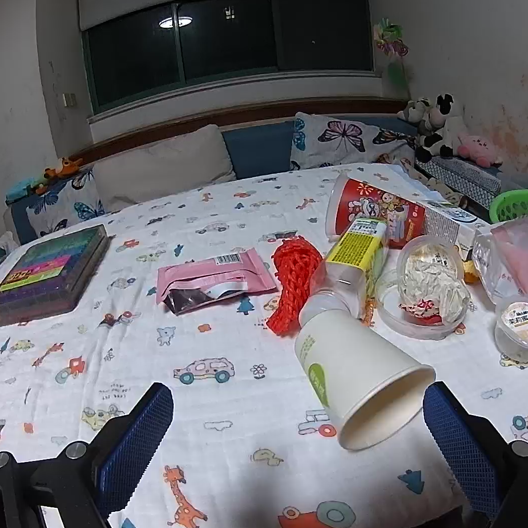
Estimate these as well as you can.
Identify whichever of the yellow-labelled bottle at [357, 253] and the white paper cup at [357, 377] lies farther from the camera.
the yellow-labelled bottle
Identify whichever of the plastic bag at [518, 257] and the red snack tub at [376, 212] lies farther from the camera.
the red snack tub
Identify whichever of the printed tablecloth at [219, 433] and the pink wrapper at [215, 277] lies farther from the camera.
the pink wrapper
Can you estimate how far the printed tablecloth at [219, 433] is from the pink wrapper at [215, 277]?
6.5 inches
